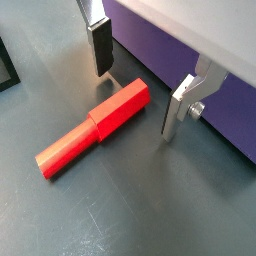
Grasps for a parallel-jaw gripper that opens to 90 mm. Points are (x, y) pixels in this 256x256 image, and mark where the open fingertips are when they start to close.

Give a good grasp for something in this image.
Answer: [[90, 95], [124, 170]]

